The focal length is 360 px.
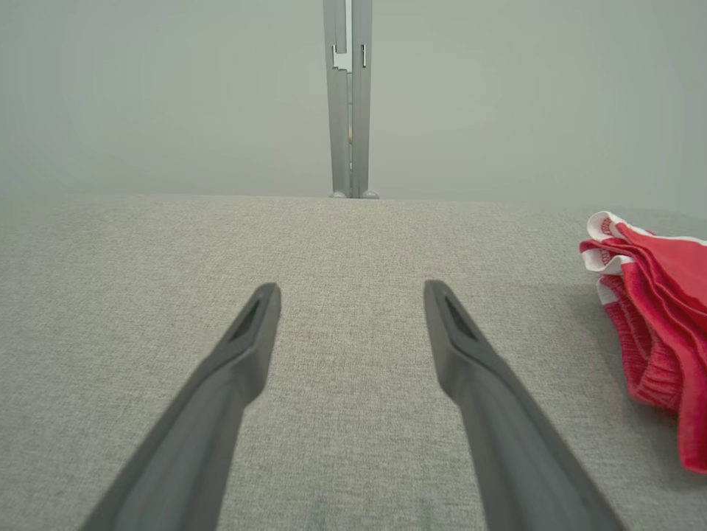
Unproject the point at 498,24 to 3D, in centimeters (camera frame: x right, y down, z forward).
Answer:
(23.6, -39.1, 58.7)

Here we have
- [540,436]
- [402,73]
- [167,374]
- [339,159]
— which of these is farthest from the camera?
[339,159]

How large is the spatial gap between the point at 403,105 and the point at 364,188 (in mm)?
176

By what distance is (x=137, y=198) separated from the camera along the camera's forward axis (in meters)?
0.455

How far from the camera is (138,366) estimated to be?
22.0cm

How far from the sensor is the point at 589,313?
0.264 m

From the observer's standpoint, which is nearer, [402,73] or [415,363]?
[415,363]

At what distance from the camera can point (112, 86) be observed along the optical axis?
2.156 ft

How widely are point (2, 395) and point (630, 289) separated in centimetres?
36.8

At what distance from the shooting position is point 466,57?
24.21 inches

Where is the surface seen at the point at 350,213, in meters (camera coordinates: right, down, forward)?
(-0.004, -0.057, 0.401)

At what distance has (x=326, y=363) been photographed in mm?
223

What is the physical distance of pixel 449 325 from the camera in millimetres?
89

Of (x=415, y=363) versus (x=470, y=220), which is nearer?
(x=415, y=363)

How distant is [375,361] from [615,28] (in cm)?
69.4

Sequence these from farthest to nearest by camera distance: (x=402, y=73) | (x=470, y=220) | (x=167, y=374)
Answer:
(x=402, y=73) > (x=470, y=220) > (x=167, y=374)

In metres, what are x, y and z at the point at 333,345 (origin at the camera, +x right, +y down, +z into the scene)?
(-0.013, 0.052, 0.234)

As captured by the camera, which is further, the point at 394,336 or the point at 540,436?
the point at 394,336

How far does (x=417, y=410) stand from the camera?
200 mm

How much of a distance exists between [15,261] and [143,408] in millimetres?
246

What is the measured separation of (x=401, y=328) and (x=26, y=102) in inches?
35.20

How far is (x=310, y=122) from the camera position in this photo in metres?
0.684

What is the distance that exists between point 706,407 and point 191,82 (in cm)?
77.9
